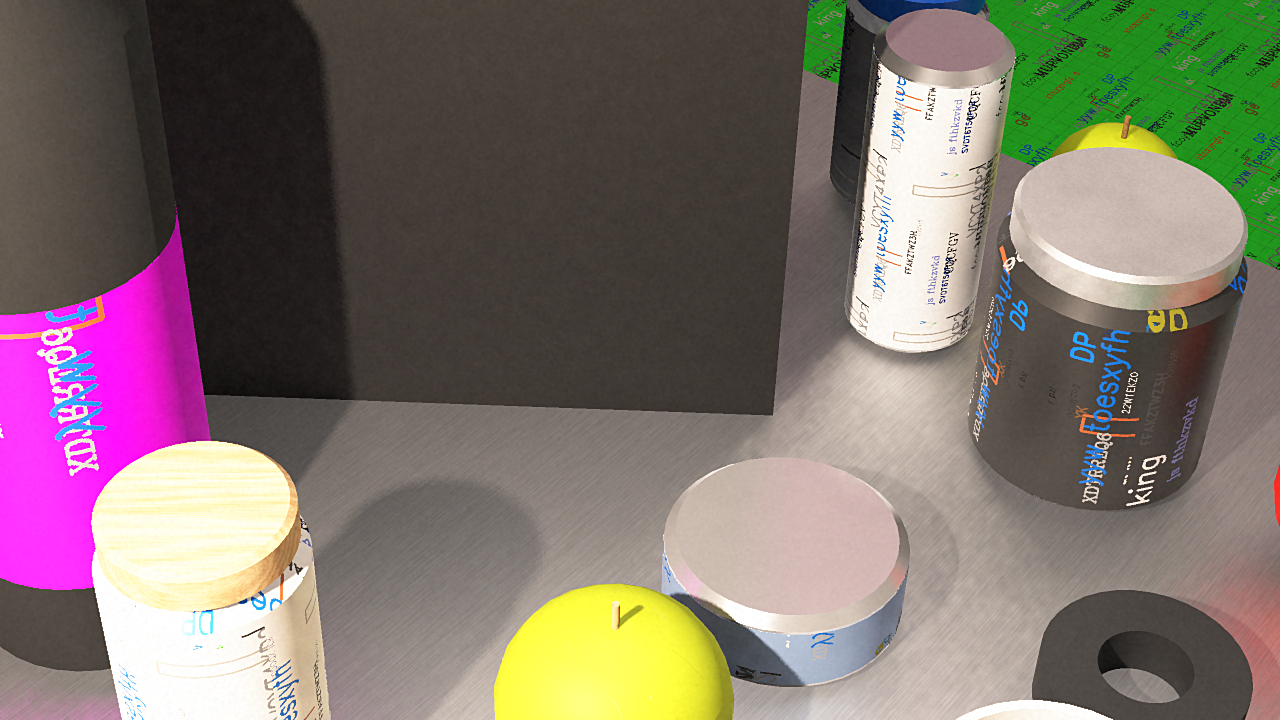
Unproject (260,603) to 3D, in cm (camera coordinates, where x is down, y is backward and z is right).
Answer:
(6.7, -57.2, -10.5)

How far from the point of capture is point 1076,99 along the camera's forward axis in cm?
226.6

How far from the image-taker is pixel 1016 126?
2.222 meters

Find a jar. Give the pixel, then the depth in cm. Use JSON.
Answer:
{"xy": [208, 588], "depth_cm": 55.9}

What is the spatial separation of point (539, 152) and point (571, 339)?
0.086 metres

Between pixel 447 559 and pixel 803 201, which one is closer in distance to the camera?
pixel 447 559

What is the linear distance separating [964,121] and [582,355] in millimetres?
169

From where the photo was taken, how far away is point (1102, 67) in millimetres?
2318

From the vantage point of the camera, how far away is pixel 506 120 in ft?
2.384

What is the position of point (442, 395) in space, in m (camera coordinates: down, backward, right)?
(0.014, -0.810, -0.077)

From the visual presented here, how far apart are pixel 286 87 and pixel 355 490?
0.154 metres

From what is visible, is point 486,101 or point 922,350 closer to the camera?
point 486,101

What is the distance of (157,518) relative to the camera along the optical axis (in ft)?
1.875

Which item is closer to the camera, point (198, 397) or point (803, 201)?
point (198, 397)

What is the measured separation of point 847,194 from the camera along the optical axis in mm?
912

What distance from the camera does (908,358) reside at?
84.1cm

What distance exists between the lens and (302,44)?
0.709 m

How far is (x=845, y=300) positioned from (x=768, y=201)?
121 mm
